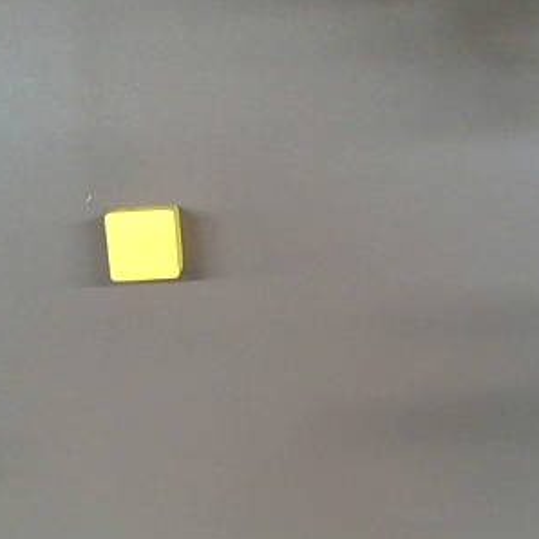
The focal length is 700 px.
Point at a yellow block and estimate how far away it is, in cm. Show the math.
Pixel: (145, 252)
Opposite edges: (108, 246), (182, 241)
Size in pixels = sqrt((182 - 108)**2 + (246 - 241)**2) = 74 px
Physical size ~ 5.3 cm
Distance from the camera = focal length * physical size / size in pixels = 700 * 5.3 / 74 = 50.1 cm
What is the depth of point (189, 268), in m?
0.55
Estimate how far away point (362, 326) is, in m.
0.57
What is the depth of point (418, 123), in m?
0.53
